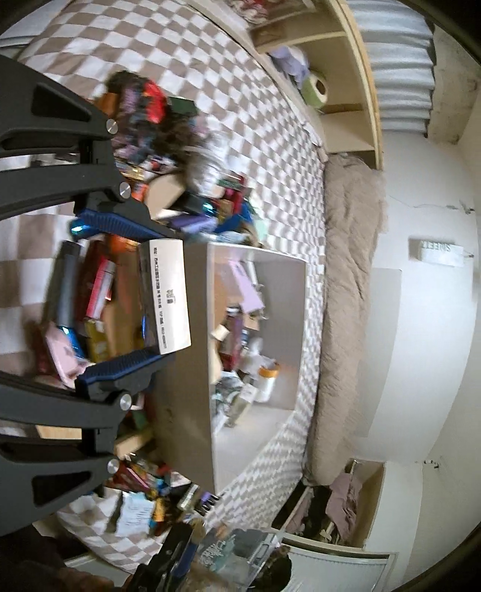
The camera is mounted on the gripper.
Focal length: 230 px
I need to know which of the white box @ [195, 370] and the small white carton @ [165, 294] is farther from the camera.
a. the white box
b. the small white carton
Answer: a.
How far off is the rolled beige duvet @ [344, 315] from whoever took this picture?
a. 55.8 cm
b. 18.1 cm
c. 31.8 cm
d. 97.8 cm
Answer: d.
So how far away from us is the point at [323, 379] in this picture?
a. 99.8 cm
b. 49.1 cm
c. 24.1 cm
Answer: a.
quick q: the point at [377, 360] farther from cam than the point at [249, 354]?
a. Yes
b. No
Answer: a.
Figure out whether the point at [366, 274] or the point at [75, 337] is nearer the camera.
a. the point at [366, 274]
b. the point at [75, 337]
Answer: b.
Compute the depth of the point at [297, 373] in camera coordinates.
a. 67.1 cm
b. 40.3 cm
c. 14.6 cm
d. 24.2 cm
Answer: b.
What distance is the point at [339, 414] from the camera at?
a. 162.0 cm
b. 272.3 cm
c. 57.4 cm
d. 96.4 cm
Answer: d.
